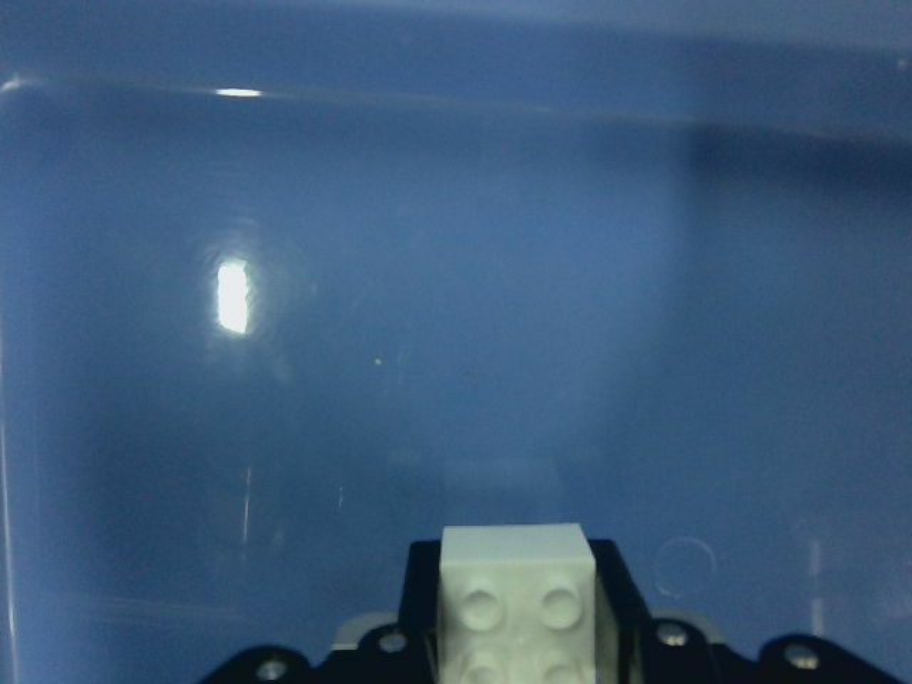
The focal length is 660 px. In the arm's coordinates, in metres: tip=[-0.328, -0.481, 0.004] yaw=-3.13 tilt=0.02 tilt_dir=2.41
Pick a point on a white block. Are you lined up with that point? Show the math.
White block: pixel (517, 583)
Where the gripper would land: (511, 581)
Gap right in the image: about -0.001 m
Gap up in the image: about 0.011 m
Image right, in the arm's axes = (cos(yaw), sin(yaw)) = (cos(-3.13), sin(-3.13)) = (-1.000, -0.012)
Image up, in the arm's axes = (-sin(yaw), cos(yaw)) = (0.012, -1.000)
Move = gap right * image right + gap up * image up = -0.001 * (-1.000, -0.012) + 0.011 * (0.012, -1.000) = (0.001, -0.011) m
Goal = tip + move = (-0.328, -0.481) + (0.001, -0.011) = (-0.327, -0.492) m
Length of the move = sqrt(0.001^2 + (-0.011)^2) = 0.011 m
Lined up (within 0.02 m)? 0.011 < 0.02, so yes
